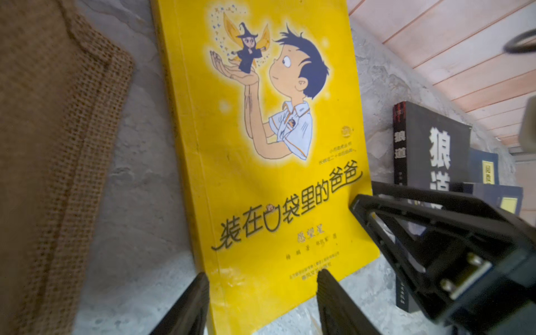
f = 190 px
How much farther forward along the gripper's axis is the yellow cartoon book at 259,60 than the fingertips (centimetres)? 7.8 centimetres
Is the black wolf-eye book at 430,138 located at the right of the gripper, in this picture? yes
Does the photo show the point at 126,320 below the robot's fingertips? yes
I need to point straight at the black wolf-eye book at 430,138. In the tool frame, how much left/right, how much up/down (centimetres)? 19.5 centimetres to the right and 2.1 centimetres up
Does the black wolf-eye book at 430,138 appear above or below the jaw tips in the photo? above
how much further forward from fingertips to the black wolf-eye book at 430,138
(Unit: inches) 5.8 inches
